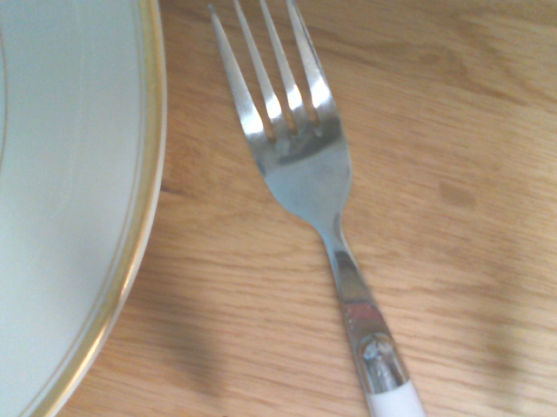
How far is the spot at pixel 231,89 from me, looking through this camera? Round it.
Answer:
15 centimeters
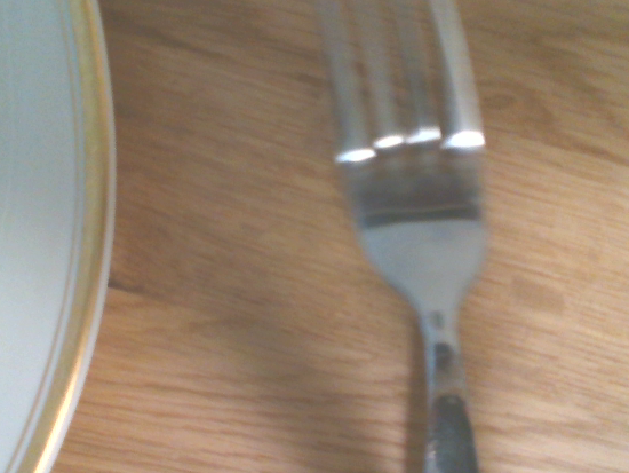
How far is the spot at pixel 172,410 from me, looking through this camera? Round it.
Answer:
14 centimeters
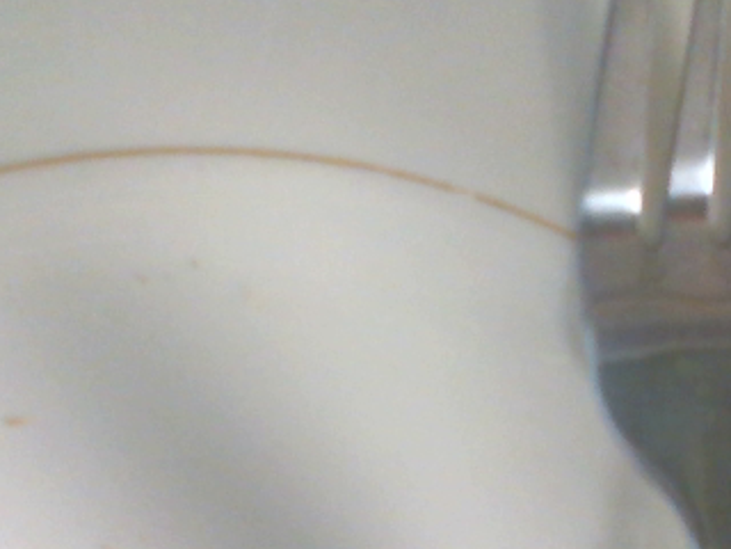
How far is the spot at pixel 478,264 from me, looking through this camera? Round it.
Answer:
14 centimeters
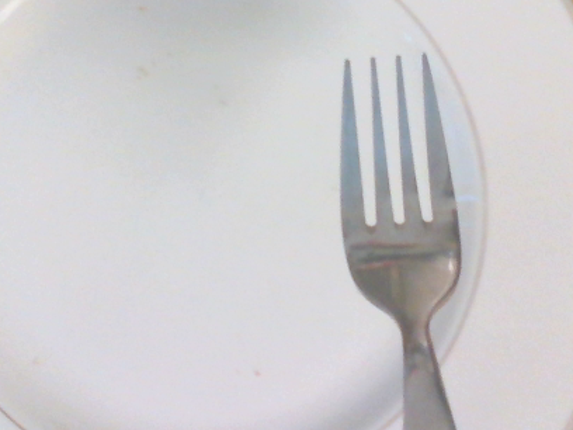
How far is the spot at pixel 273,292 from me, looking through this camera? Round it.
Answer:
26 centimeters
